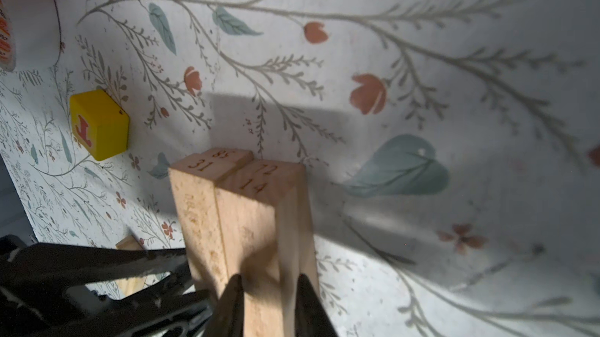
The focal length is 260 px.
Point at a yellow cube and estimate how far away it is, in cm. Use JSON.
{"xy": [99, 119], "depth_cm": 14.7}
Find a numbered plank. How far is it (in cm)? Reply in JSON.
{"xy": [200, 171], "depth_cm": 9.5}
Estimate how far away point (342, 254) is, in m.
0.104
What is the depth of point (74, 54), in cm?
17.0
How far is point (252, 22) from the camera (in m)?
0.092
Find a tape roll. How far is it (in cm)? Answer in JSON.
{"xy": [8, 2], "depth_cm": 14.5}
